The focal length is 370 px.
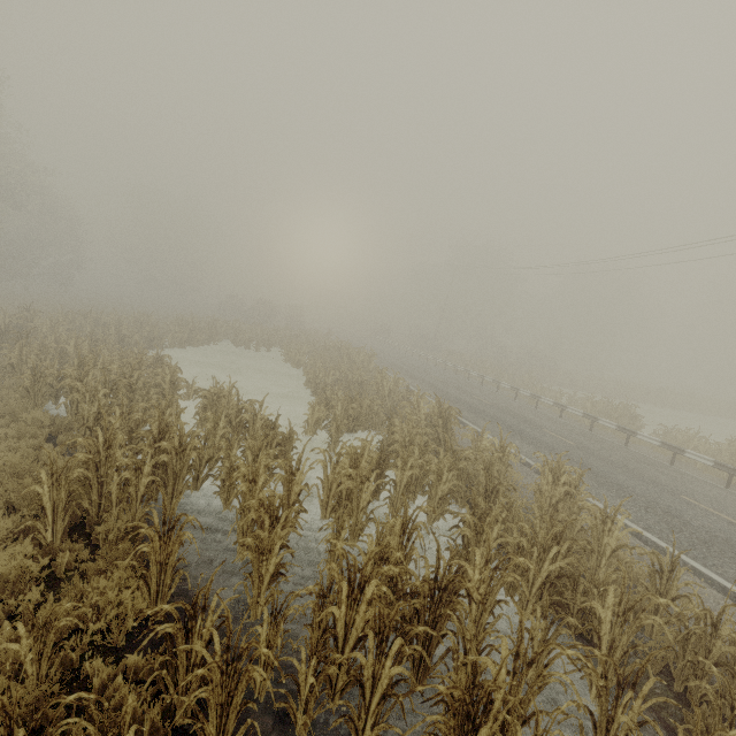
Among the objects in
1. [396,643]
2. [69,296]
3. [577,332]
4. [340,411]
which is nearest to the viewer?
[396,643]

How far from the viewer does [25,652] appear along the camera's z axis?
3.29 metres

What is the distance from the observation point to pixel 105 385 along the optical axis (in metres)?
9.29

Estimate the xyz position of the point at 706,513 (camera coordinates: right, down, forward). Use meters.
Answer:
(9.50, 4.08, 10.32)

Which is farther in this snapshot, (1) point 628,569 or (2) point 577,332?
(2) point 577,332

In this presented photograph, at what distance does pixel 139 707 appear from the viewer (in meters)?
3.83

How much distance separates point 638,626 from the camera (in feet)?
15.1

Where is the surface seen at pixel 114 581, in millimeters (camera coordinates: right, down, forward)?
(-3168, 2665, 4598)

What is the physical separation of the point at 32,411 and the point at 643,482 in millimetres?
17668

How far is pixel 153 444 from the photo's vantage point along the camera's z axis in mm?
7180

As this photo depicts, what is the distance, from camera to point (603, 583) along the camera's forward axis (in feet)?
17.5

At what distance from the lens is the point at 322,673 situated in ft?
12.3

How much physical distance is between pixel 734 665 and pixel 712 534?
603 centimetres

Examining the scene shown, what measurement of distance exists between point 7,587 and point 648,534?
12.1 m

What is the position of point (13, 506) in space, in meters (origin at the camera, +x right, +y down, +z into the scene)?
(-6.33, 2.47, 6.56)

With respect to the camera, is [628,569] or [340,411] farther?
[340,411]

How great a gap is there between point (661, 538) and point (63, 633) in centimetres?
1139

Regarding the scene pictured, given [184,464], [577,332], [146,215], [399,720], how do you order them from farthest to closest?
[577,332] > [146,215] > [184,464] > [399,720]

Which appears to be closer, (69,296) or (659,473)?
(659,473)
